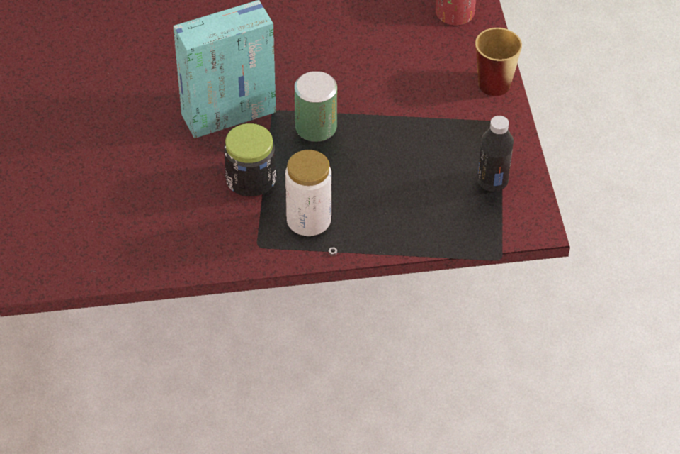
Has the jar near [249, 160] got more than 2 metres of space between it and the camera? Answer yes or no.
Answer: Yes.
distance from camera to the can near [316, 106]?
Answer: 2.97 metres.
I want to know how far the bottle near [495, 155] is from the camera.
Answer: 2.90 metres.
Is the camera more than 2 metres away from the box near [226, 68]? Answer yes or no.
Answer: Yes.
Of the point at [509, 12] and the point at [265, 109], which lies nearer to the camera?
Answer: The point at [265, 109].
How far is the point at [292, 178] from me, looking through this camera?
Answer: 2.81 metres.
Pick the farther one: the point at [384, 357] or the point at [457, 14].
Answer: The point at [384, 357].
